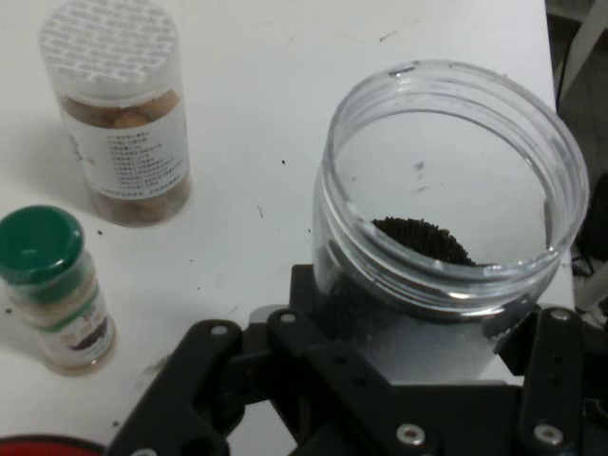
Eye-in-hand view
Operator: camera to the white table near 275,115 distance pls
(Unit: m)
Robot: 0.426 meters or so.
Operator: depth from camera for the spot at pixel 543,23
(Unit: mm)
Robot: It's roughly 526 millimeters from the lens.
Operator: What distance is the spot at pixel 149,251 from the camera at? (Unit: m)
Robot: 0.352 meters, roughly.
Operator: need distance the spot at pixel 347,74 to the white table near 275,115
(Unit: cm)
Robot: 7.5 centimeters or so.
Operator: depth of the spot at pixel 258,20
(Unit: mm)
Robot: I'd estimate 483 millimeters.
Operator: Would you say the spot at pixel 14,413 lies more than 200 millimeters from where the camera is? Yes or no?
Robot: yes
